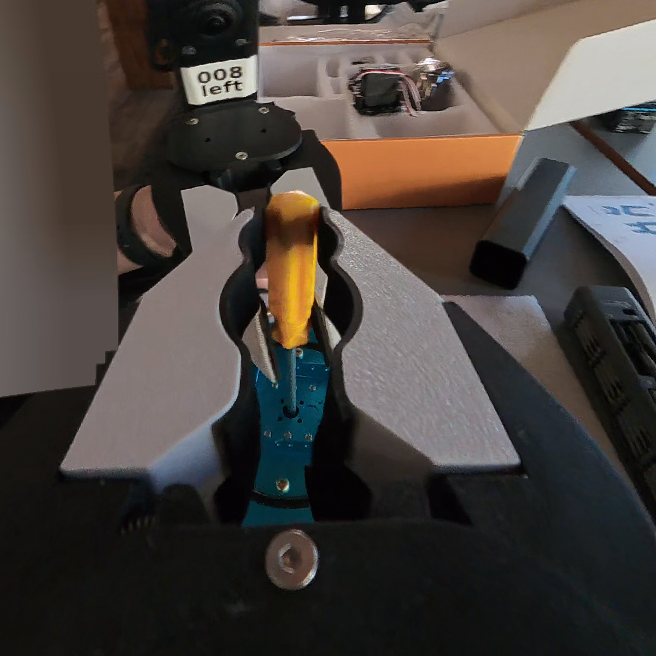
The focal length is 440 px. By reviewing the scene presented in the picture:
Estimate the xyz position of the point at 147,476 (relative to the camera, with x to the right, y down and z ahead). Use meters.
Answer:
(-0.026, 0.020, 0.066)

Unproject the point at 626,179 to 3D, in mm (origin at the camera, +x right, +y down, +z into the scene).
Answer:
(355, -186, 531)

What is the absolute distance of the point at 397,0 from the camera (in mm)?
1214

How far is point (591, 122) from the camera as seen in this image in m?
0.63

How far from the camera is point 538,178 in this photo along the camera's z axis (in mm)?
446

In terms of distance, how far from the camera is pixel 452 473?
2.73 inches

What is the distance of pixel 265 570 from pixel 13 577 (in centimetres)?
3.0

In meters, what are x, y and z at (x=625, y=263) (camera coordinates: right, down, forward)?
(0.260, -0.064, 0.403)

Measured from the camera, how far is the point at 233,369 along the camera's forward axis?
8.0 centimetres

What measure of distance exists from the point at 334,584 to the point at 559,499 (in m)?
0.03

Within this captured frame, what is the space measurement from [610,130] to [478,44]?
0.22m

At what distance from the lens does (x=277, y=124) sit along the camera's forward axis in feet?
0.74

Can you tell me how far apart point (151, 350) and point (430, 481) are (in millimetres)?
53

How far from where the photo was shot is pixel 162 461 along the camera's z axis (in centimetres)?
6.7

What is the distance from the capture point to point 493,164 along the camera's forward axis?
442 mm

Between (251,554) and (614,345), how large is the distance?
0.33 metres

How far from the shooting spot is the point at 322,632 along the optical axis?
0.167ft

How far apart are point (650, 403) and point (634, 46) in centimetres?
30.8
